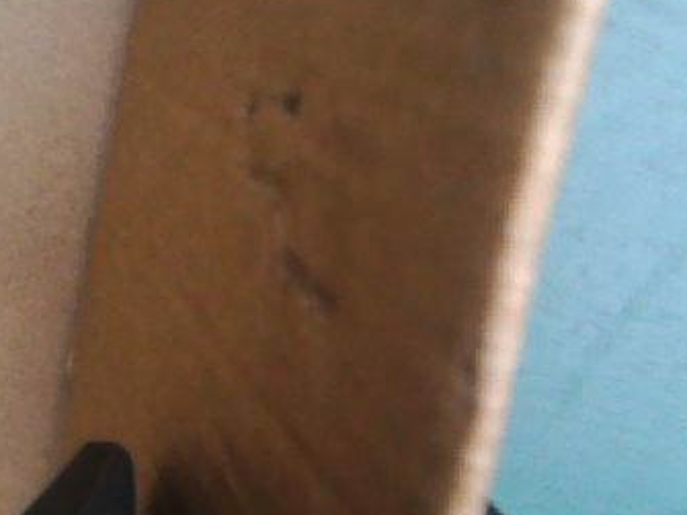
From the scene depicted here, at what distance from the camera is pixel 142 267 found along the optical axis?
13.7 centimetres

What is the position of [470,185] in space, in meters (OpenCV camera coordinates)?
(0.009, -0.005, 0.074)

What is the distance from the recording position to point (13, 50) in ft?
0.503

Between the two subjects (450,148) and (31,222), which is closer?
(450,148)

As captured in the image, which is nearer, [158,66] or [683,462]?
[158,66]

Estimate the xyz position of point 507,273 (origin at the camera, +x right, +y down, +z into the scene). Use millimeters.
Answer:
(11, 1, 72)

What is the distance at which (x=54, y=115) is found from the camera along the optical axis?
0.514 ft

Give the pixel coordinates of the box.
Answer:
[294,507]

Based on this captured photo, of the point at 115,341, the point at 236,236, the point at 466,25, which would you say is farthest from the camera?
the point at 115,341

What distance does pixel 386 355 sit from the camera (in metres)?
0.082

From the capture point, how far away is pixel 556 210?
0.171m

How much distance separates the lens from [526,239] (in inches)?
2.83

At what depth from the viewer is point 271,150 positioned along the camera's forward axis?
102 mm

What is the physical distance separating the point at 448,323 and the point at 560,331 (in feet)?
0.346

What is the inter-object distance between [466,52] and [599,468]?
0.126 m

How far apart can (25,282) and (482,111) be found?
110mm

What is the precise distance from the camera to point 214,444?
0.363ft
